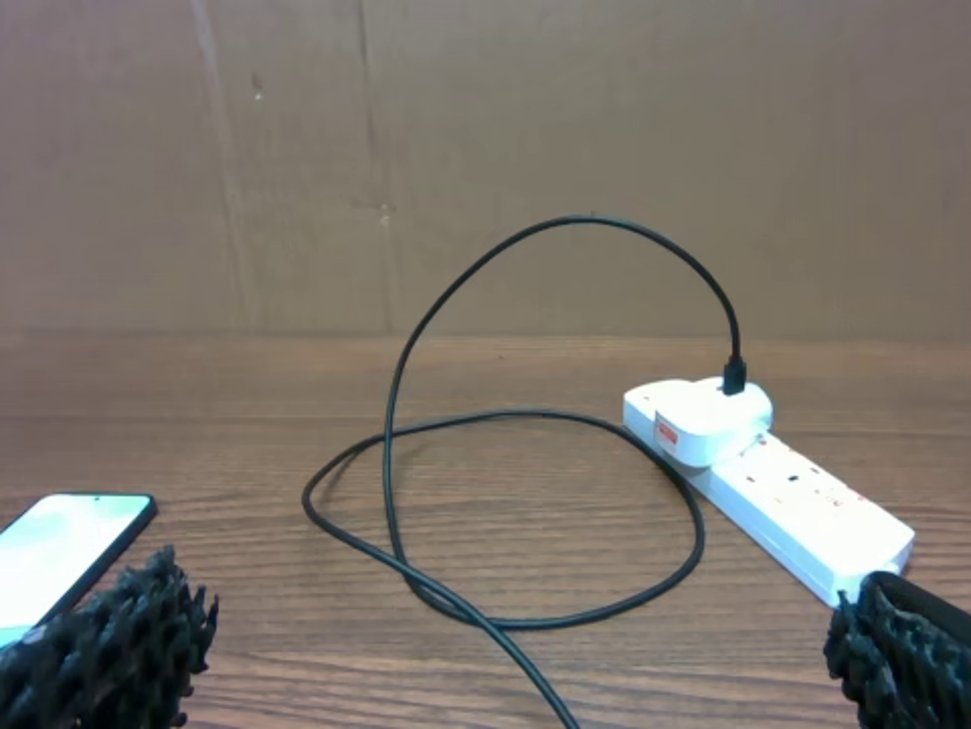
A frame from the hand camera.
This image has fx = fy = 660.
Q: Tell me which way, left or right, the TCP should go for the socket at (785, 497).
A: right
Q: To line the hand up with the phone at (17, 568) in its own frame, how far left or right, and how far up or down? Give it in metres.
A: 0.282 meters left, 0.176 meters down
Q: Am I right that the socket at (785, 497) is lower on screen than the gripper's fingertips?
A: no
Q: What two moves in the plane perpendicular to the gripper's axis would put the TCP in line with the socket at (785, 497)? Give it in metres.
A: 0.136 meters right, 0.147 meters down
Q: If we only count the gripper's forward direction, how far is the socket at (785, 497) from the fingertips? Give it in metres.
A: 0.228 meters
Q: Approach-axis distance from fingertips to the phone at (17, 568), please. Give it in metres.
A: 0.199 meters
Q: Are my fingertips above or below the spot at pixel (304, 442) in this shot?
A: below
